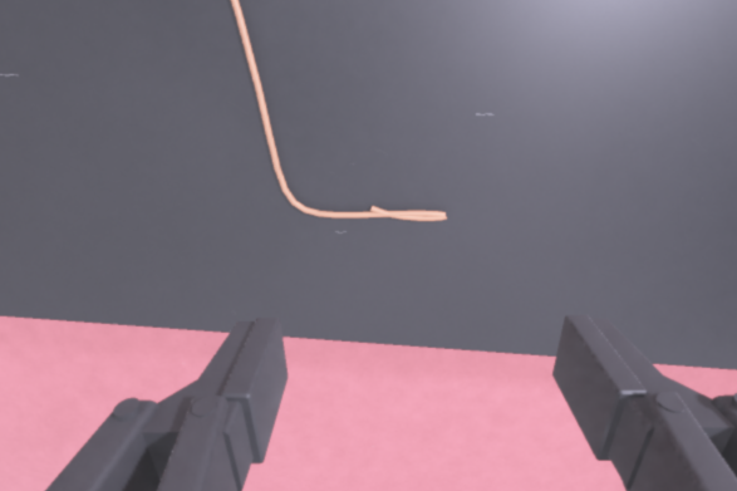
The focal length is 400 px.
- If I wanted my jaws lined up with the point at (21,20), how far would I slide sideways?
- left 29.6 centimetres
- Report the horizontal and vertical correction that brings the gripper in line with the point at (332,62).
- left 5.2 centimetres / up 6.6 centimetres
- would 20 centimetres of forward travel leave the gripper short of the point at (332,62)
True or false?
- true
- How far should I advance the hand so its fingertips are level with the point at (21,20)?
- around 27.7 centimetres
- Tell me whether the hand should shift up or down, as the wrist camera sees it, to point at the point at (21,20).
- up
